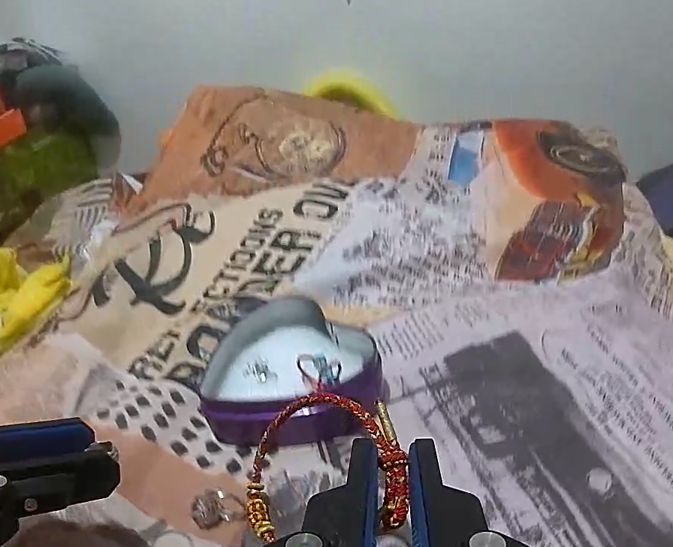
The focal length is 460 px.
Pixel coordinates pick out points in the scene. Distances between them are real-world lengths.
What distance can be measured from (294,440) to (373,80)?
4.443ft

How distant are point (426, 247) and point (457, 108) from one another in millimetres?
1147

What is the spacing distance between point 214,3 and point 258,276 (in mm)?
1353

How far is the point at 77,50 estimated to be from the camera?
4.802 ft

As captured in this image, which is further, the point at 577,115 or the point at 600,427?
the point at 577,115

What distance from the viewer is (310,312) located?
29.6cm

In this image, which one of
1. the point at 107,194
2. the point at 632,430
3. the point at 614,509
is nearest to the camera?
the point at 614,509

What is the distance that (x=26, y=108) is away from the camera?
1.29 meters

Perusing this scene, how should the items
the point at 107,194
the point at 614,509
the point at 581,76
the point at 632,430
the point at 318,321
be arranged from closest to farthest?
the point at 614,509 < the point at 632,430 < the point at 318,321 < the point at 107,194 < the point at 581,76

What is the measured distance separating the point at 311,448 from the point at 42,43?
202.2 centimetres

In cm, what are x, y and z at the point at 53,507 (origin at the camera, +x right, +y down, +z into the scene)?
(-9.5, 7.1, 11.6)

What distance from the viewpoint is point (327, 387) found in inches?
9.04

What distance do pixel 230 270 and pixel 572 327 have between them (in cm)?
26.9

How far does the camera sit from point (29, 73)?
1.29 m

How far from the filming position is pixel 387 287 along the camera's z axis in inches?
14.02

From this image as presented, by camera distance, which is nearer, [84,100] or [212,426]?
[212,426]

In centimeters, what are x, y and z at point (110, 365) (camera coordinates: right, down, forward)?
(-15.7, 5.8, 29.0)

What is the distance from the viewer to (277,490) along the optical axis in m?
0.21

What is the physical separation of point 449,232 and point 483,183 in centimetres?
22.1

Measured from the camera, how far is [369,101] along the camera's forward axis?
4.632 ft

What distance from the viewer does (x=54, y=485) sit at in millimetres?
120

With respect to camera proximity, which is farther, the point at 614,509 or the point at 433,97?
the point at 433,97

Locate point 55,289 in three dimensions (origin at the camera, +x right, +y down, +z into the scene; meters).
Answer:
(-0.398, 0.009, 0.572)
